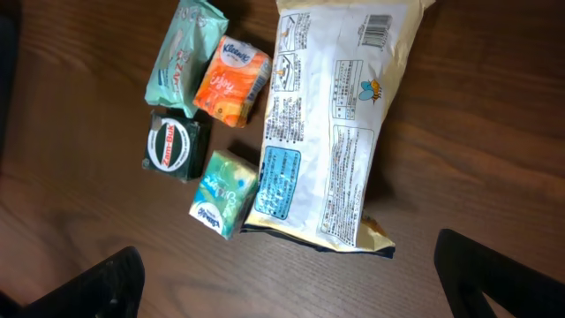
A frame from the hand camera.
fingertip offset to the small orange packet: 2in left, 1in up and 8in forward
